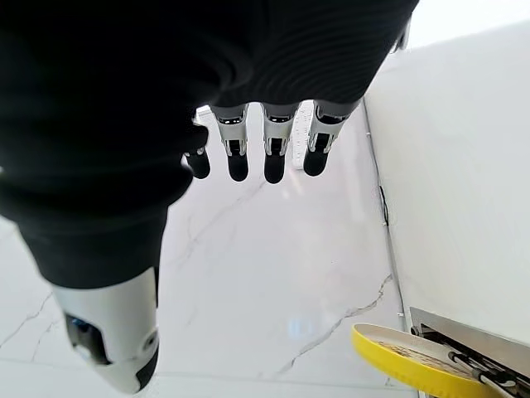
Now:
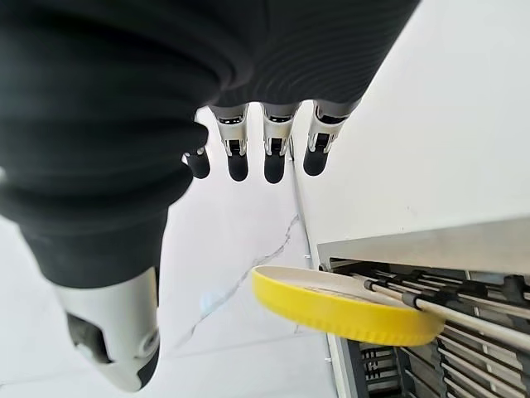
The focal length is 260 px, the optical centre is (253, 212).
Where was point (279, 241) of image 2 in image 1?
[372, 297]
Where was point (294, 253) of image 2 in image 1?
[387, 310]
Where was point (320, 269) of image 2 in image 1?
[412, 331]
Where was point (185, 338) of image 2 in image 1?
[286, 368]
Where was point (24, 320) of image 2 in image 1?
[174, 328]
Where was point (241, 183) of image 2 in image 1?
[338, 241]
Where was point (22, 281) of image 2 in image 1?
[176, 300]
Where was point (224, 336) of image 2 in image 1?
[319, 373]
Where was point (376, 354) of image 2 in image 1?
out of view
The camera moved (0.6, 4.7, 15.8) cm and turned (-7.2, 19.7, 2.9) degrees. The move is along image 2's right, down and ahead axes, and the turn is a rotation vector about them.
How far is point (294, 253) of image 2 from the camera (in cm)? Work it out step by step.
Match in image 1: (387, 310)
Lens distortion: small
Without the rotation = (387, 310) rotated by (7.2, -19.7, -2.9) degrees = (288, 262)
Parallax in y = 262 − 253 = 9 px, too small to triangulate
Estimated depth ≈ 58.6 cm
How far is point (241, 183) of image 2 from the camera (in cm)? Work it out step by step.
Match in image 1: (338, 241)
Lens distortion: small
Without the rotation = (338, 241) rotated by (7.2, -19.7, -2.9) degrees = (246, 205)
Parallax in y = 205 − 183 = 22 px
Pixels from centre = 205 − 212 = -7 px
Depth = (focal length × move down − pixels from centre × move ahead) ÷ parallax = (260 × 4.7 − (-7) × 15.8) ÷ 22 = (1222 − (-110.6)) ÷ 22 = 1332.6 ÷ 22 = 60.6 cm
